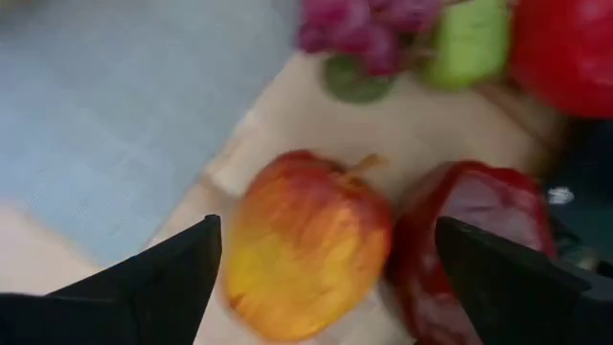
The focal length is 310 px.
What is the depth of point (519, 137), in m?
0.18
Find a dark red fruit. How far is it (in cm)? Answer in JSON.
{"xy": [490, 203], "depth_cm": 13.7}
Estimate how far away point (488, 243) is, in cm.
8.2
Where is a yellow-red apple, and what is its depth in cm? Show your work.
Location: (304, 244)
Endpoints: (239, 318), (360, 179)
Apparent size = √((360 − 239)² + (318 − 179)²) = 184 px
True size ≈ 8.0 cm
Distance = focal length × true size ÷ apparent size = 310 × 8.0 ÷ 184 = 13.5 cm
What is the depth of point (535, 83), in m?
0.14
